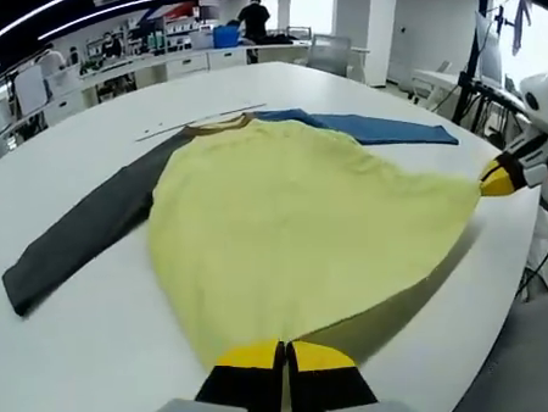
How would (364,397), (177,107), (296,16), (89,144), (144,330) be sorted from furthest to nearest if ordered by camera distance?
1. (296,16)
2. (177,107)
3. (89,144)
4. (144,330)
5. (364,397)

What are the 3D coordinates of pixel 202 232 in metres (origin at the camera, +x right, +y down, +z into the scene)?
(-0.067, 0.024, 0.236)

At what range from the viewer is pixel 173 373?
0.462ft

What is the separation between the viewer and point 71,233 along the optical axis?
0.244 metres

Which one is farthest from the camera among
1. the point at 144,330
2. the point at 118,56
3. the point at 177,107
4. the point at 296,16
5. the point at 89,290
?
the point at 296,16

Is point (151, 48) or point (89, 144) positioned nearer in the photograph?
point (89, 144)

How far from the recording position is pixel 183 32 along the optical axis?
174.84 inches

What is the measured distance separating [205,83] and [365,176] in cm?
70.2

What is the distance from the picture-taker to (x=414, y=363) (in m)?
0.141

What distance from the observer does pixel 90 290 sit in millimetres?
189

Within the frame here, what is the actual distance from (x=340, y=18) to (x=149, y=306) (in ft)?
16.418

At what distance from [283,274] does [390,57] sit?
216.63 inches

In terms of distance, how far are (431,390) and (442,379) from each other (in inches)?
0.53

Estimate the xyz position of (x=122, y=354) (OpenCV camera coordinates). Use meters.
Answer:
(-0.118, 0.109, 0.147)

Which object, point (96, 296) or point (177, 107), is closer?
point (96, 296)

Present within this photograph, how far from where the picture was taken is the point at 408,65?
155.23 inches

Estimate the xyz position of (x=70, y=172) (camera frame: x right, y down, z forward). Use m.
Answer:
(-0.385, -0.076, 0.371)

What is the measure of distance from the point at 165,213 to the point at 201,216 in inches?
1.69

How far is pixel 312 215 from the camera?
0.837ft

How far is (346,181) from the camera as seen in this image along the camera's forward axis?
30.3cm

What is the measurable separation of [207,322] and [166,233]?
0.108m

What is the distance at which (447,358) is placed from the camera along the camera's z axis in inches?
5.45

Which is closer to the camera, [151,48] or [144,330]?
[144,330]
